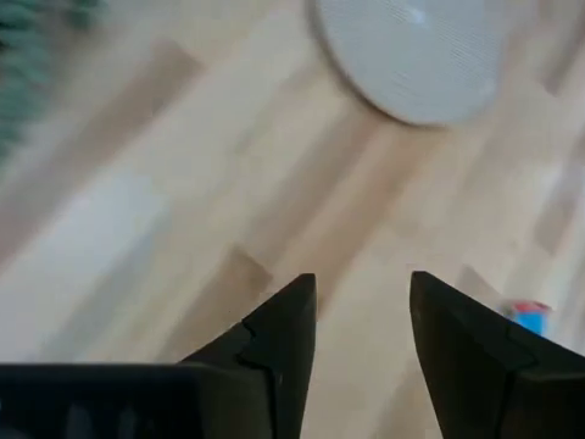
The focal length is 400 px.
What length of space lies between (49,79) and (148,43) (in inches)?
2.60

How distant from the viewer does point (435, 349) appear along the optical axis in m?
0.08

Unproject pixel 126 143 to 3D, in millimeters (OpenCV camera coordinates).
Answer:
(-108, -50, 270)

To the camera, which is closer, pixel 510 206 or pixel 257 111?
pixel 257 111

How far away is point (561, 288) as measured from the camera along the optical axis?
37.5 cm

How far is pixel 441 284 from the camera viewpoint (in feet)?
0.30

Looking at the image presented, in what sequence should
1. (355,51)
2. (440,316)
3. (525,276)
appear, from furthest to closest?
(525,276)
(355,51)
(440,316)

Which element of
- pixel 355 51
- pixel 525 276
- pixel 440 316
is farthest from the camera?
pixel 525 276

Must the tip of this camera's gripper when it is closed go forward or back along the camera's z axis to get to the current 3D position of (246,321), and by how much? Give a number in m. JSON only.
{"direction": "back", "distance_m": 0.031}

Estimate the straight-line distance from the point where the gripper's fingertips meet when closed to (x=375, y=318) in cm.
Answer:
21.5

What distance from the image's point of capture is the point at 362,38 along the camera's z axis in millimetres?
329

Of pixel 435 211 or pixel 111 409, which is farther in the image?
pixel 435 211

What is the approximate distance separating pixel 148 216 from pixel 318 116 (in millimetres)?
148

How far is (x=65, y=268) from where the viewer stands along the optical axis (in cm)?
25.0

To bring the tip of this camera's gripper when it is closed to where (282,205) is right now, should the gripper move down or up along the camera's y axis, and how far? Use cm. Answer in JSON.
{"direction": "up", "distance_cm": 3.1}

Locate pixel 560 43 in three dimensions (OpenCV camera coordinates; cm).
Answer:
(30.5, -20.1, 42.1)

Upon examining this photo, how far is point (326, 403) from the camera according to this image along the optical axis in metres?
0.29

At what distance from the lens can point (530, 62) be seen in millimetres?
401

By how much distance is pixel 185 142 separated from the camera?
282 mm

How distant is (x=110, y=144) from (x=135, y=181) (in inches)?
1.10

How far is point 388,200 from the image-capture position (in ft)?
1.07

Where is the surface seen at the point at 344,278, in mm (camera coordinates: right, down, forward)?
(41, 46, 305)

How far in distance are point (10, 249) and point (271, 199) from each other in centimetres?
16.0

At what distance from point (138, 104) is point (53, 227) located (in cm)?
9.5

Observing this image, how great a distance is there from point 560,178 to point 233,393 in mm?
460

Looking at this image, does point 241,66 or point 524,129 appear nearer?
point 241,66

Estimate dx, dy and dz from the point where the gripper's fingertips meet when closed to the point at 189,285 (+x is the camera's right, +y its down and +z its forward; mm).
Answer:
(-89, 24, 163)
